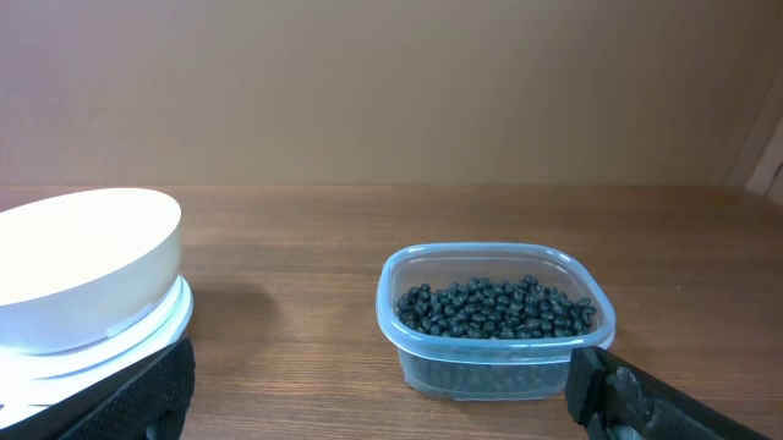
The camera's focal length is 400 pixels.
* **the white bowl at (x=91, y=240) offset from fingertips along pointing direction:** 253 mm
* **lateral move to align with the white bowl at (x=91, y=240):** 279 mm left
